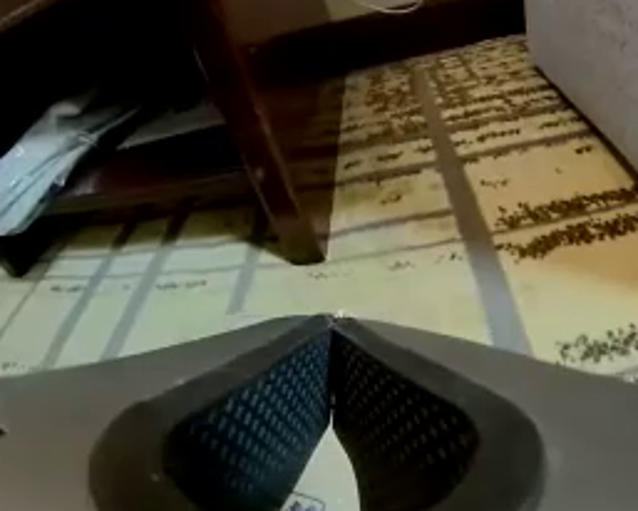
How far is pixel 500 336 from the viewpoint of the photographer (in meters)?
0.269

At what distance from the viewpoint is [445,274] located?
321 mm

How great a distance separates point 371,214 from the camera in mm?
398

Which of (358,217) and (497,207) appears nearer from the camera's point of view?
(497,207)

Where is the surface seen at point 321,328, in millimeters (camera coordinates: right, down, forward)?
(1, 21, 110)

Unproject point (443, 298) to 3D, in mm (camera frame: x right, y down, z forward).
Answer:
(99, 38, 306)

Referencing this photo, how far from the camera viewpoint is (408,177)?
1.383ft

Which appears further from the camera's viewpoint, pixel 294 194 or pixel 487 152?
pixel 487 152

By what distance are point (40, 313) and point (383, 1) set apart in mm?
763

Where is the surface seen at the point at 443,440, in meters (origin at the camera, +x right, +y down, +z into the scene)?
(0.023, 0.037, 0.074)

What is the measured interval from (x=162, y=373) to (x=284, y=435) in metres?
0.034

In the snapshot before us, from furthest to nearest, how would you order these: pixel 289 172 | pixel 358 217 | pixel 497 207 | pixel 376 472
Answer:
pixel 358 217
pixel 497 207
pixel 289 172
pixel 376 472

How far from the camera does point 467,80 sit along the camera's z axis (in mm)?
537

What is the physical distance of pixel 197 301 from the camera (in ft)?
1.246

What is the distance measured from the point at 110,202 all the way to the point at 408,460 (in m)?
0.367

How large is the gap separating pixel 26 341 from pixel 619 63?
68.6cm

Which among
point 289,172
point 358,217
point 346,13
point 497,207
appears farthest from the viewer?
point 346,13

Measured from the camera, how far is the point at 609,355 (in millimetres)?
228

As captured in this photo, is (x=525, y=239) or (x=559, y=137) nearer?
(x=525, y=239)

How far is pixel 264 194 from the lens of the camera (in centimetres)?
31.7

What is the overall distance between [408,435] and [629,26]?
1.124 feet

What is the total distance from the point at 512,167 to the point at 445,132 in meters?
0.114

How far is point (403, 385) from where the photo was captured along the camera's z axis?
0.271 feet
